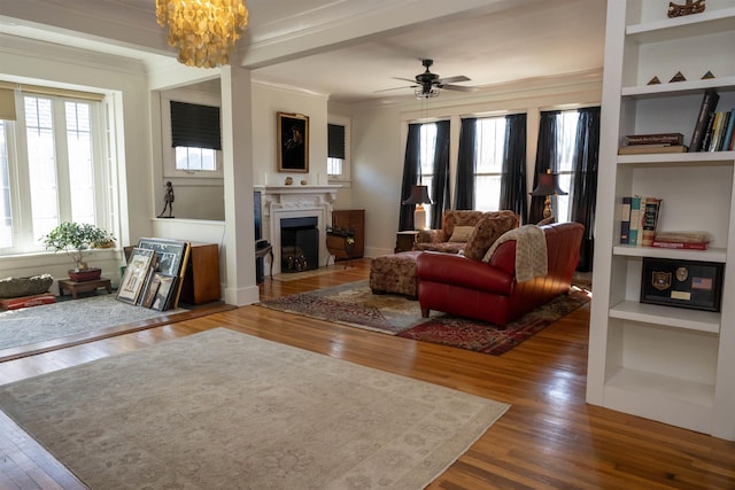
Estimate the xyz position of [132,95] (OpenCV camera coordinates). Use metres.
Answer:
(-2.80, -1.78, 5.85)

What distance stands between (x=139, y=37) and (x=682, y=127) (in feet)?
14.2

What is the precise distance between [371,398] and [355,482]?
2.72 ft

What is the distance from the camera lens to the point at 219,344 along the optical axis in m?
3.88

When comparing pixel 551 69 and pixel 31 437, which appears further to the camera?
pixel 551 69

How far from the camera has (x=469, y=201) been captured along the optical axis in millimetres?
7590

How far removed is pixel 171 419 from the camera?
2.59 meters

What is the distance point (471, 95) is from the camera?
7.45m

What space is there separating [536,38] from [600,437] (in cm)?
399

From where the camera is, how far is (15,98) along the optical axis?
5.23 meters

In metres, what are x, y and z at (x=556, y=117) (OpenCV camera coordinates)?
(2.60, -1.76, 6.75)

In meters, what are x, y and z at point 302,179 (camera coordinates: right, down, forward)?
(-1.00, -1.01, 7.59)

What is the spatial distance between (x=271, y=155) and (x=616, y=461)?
597 cm

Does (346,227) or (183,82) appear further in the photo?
(346,227)

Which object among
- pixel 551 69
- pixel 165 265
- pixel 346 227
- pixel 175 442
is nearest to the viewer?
pixel 175 442

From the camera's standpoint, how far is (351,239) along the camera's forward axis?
299 inches

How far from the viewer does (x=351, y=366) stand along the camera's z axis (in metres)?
3.39

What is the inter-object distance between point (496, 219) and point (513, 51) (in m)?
2.28

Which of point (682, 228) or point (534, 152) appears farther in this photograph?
point (534, 152)

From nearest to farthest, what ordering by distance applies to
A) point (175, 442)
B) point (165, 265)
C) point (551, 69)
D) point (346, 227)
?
point (175, 442), point (165, 265), point (551, 69), point (346, 227)

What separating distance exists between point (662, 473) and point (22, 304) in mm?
5538

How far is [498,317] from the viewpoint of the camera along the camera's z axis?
4172 mm

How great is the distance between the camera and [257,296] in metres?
5.44
